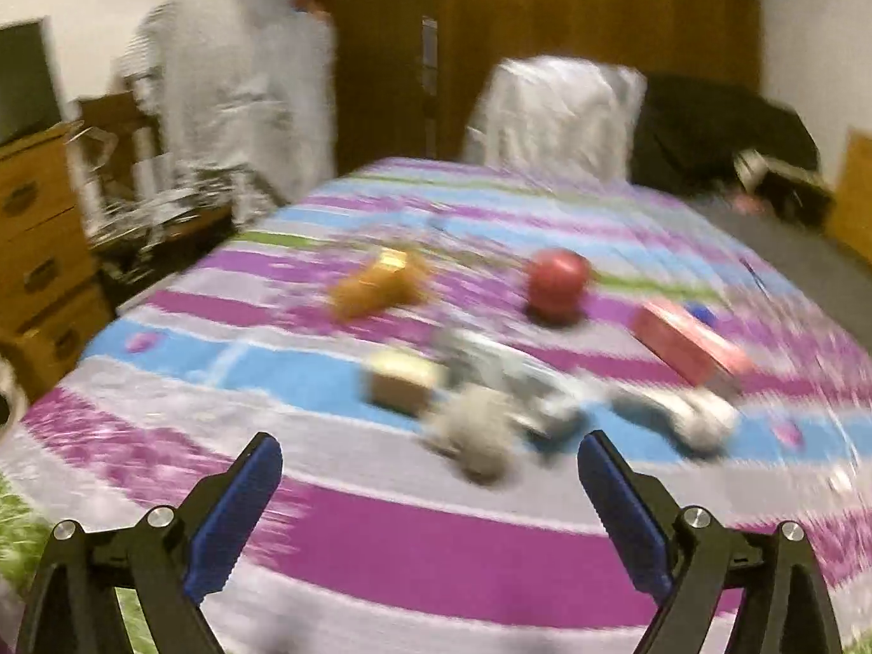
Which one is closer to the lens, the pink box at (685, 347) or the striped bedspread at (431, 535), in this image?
striped bedspread
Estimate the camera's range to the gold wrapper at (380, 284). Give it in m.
0.365
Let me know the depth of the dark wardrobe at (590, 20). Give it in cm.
142.1
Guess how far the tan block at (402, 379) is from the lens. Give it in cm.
25.2
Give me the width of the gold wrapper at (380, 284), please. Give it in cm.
5.3
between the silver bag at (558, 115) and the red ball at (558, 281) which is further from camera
silver bag
